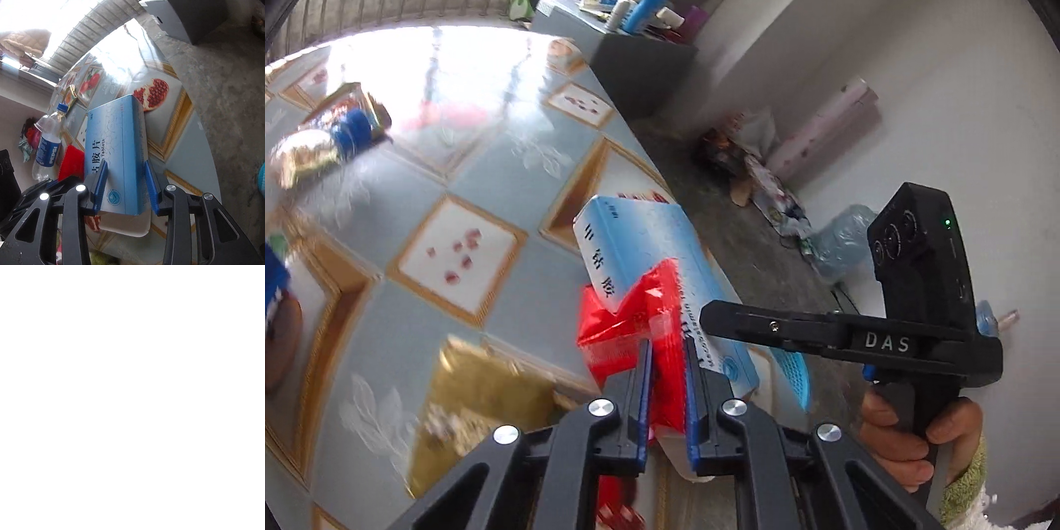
what is distance between the worktop at x=183, y=154 and the surface at x=161, y=205
(in centimeters)
Answer:
roughly 6.5 centimetres
Next, the distance between the tablet box at x=118, y=154 and the surface at x=144, y=42. (in centimeters)
Answer:
roughly 22.3 centimetres
Relative to the camera, is the tablet box at x=118, y=154 farther off than the surface at x=66, y=138?
Answer:
nope
